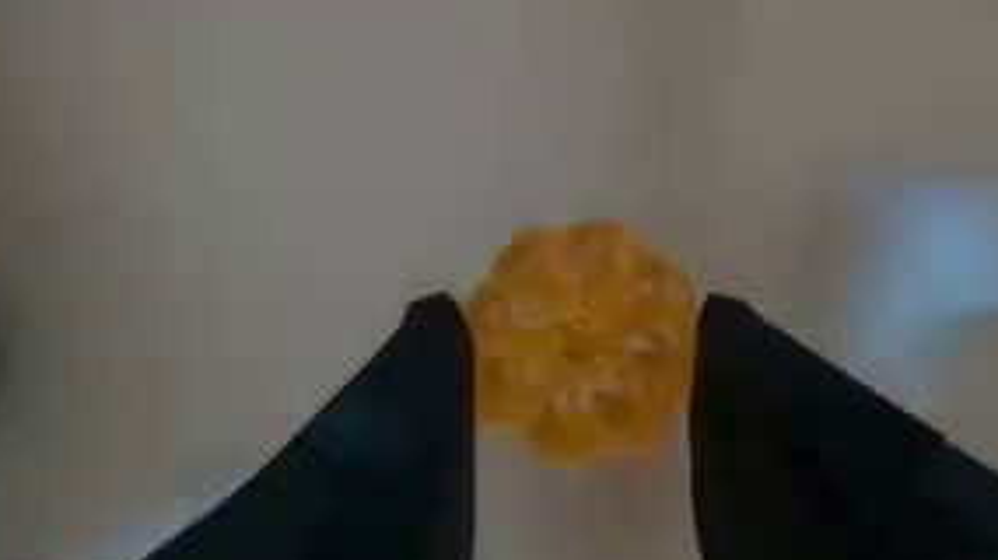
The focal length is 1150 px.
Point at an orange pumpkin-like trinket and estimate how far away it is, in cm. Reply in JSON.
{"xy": [583, 334], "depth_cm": 10.1}
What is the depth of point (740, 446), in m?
0.085
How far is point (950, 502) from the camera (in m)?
0.068
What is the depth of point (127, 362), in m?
0.180
